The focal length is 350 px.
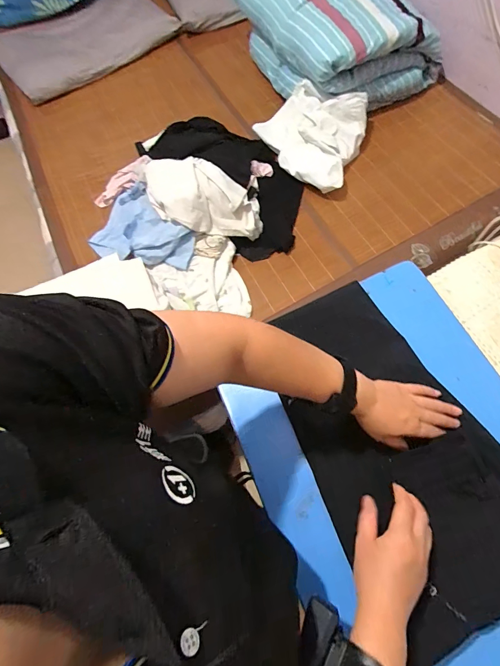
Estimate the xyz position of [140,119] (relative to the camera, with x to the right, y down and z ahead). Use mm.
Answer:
(-446, -897, 1435)

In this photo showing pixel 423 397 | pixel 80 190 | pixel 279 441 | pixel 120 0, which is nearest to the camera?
pixel 423 397

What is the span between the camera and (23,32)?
1.602 meters

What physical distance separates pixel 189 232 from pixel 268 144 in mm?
476

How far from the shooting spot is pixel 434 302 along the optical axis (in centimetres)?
57.6

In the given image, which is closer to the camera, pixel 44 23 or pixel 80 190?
pixel 80 190

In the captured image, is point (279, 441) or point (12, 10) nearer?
point (279, 441)

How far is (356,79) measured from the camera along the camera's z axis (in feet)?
3.475

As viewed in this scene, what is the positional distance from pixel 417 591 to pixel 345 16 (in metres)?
1.461

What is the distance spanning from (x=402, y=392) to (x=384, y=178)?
90.1 cm

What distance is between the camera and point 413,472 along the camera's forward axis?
1.544 ft

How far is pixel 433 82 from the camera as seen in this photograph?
1173mm

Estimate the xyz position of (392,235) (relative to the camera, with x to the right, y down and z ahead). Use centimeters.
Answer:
(43.9, -30.1, 100.4)

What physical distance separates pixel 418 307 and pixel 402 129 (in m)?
0.971

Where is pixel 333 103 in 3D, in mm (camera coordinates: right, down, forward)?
(277, -757, 1057)

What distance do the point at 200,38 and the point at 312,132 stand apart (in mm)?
974

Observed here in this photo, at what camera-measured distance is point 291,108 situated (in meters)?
1.135

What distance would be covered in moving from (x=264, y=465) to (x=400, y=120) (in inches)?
50.73

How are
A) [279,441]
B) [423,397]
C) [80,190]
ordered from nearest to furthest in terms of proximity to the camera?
[423,397]
[279,441]
[80,190]

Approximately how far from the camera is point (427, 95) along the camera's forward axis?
117.4 centimetres

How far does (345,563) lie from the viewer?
48.1cm

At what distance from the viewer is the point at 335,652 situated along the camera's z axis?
0.349 meters

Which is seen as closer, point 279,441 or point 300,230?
point 279,441
